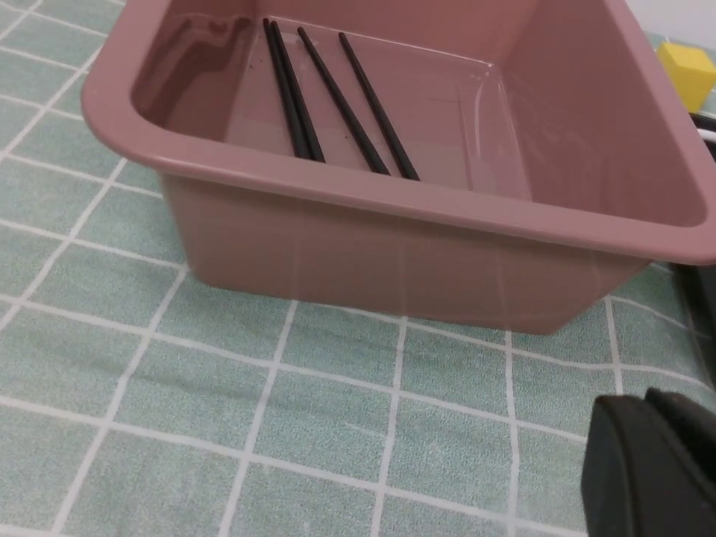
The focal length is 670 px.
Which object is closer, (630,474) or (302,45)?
(630,474)

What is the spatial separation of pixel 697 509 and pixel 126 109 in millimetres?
177

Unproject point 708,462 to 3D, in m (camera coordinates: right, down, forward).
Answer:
(0.049, 0.027, 0.093)

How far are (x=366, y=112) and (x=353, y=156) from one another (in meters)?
0.044

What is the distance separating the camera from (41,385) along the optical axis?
228mm

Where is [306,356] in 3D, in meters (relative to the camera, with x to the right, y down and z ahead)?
(-0.020, 0.034, 0.258)

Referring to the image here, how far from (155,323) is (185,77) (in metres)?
0.097

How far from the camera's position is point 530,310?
0.270 metres

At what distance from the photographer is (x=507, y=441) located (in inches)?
9.86

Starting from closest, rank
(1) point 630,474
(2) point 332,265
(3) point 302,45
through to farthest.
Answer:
(1) point 630,474
(2) point 332,265
(3) point 302,45

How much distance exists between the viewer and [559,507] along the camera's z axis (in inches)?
9.32

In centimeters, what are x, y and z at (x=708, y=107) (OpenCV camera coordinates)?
(25.6, -11.8, 48.8)

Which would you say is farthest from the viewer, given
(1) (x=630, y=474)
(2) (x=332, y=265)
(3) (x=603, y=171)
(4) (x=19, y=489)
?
(3) (x=603, y=171)

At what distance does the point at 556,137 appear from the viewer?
35.3 cm

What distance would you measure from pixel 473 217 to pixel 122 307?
0.138 meters

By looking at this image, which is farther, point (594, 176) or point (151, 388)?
point (594, 176)

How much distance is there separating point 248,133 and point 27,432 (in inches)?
7.27

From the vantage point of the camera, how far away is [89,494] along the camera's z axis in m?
0.207

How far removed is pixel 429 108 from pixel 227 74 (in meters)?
0.122

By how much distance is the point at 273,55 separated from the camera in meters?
0.399

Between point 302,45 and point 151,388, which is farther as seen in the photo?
point 302,45

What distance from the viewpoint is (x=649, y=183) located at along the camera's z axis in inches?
10.64

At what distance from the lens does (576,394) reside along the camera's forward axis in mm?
273
